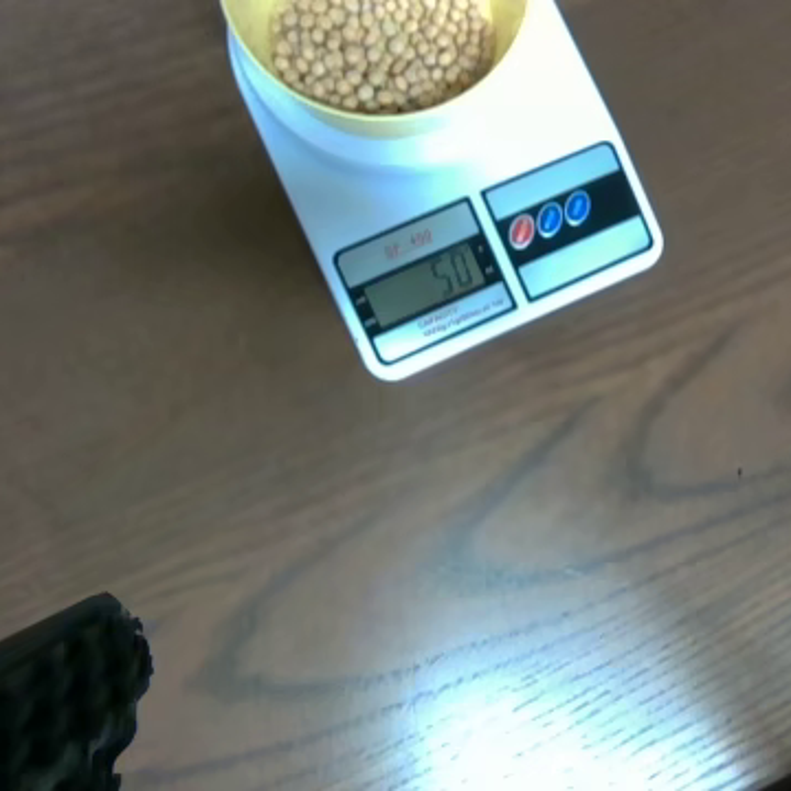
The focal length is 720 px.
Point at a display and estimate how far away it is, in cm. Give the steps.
Pixel: (444, 275)
Edges: (372, 307), (478, 262)
Size in the image = √((478 - 372)² + (307 - 262)²) = 115 px
Actual size ≈ 5.1 cm
Depth = focal length · actual size / size in the image = 720 · 5.1 / 115 = 31.9 cm
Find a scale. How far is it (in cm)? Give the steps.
Pixel: (477, 220)
Edges: (296, 217), (593, 85)
Size in the image = √((593 - 296)² + (217 - 85)²) = 325 px
Actual size ≈ 15.1 cm
Depth = focal length · actual size / size in the image = 720 · 15.1 / 325 = 33.5 cm
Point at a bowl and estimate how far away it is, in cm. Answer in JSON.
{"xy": [414, 121], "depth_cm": 27.4}
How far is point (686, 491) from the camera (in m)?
0.342
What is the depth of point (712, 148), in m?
0.362
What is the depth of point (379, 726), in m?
0.317
